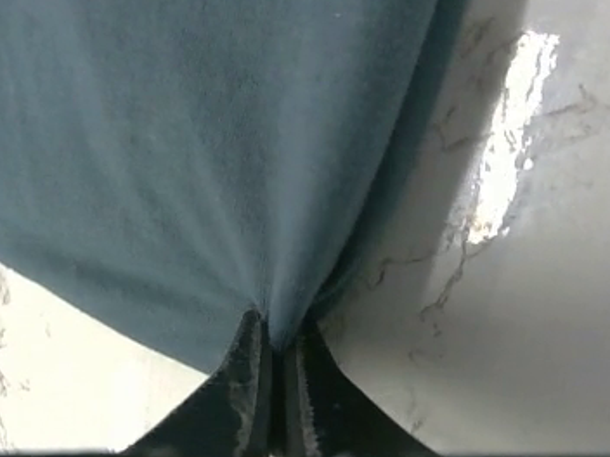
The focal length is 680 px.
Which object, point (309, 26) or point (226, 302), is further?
point (226, 302)

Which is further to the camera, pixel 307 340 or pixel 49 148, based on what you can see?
pixel 49 148

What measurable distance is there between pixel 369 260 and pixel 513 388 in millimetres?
37

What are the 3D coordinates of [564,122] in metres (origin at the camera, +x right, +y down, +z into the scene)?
(0.041, -0.017, 0.109)

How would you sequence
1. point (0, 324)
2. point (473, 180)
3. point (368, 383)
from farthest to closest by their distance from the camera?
point (0, 324), point (368, 383), point (473, 180)

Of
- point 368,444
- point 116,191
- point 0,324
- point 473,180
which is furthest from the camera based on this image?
point 0,324

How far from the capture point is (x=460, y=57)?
0.118 meters

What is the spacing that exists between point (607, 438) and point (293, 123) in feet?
0.261

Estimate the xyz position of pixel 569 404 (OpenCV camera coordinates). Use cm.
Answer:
(4.6, 3.1, 11.8)

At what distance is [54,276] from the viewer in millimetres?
196

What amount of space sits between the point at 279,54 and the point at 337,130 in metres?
0.022

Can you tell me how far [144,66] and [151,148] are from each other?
1.9 cm

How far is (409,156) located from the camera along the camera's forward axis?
0.415 feet

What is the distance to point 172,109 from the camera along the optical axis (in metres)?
0.154

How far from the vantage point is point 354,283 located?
14.2 cm

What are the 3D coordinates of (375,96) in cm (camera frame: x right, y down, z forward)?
(1.2, -2.3, 12.0)

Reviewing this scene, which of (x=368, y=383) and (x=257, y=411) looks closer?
(x=257, y=411)

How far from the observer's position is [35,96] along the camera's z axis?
188 millimetres

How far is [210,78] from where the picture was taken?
0.146m

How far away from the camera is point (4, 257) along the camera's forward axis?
210mm

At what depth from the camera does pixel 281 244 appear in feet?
0.447

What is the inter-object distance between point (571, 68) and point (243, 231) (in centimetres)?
7.2

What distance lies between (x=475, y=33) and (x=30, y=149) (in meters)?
0.132
